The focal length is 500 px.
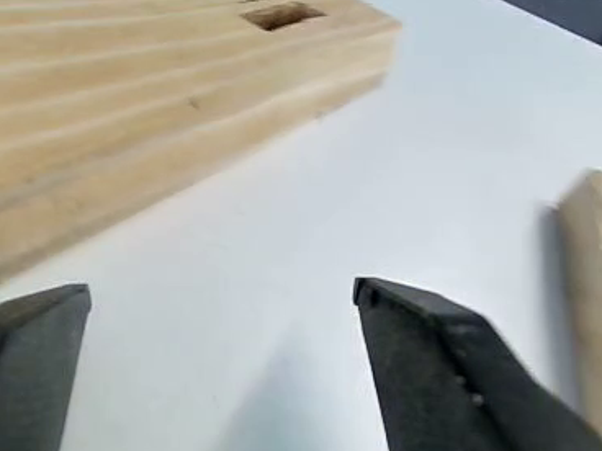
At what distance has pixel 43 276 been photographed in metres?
0.117

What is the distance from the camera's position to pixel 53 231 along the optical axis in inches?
4.70

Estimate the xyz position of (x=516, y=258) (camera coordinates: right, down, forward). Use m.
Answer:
(0.076, 0.012, 0.189)

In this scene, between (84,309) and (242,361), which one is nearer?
(84,309)

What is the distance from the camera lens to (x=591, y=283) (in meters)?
0.173

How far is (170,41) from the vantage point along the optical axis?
0.175 m

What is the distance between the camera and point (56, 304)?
80 millimetres

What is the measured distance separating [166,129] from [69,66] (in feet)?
0.119

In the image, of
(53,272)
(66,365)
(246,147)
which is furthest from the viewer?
(246,147)

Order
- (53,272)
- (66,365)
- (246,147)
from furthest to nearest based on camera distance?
(246,147) → (53,272) → (66,365)

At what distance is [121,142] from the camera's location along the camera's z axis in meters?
0.129

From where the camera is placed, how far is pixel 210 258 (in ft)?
0.463

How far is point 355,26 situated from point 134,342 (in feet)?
0.587

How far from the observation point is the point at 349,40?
0.726 feet

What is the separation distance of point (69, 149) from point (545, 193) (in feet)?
0.645

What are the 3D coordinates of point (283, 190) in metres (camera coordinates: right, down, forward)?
(-0.006, -0.012, 0.175)

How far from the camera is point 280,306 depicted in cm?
13.8

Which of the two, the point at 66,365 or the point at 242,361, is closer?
the point at 66,365

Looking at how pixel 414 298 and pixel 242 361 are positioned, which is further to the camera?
pixel 242 361

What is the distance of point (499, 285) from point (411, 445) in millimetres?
110

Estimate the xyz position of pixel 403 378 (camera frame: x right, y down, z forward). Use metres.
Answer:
(0.016, 0.025, 0.082)
